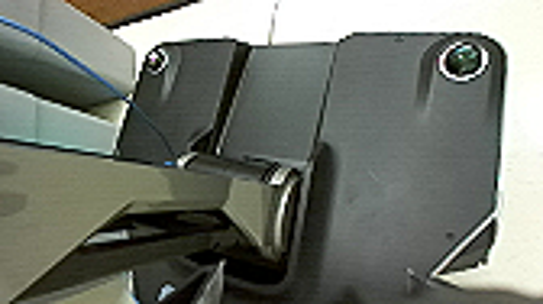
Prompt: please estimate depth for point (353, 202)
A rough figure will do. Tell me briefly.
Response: The distance from the camera to point (353, 202) is 405 mm.

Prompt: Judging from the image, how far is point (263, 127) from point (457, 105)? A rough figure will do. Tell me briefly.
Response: The segment joining point (263, 127) and point (457, 105) has a length of 291 mm.

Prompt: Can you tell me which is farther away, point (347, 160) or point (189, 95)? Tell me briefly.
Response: Between point (347, 160) and point (189, 95), the more distant from the lens is point (189, 95).

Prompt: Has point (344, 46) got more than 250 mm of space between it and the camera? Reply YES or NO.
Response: YES

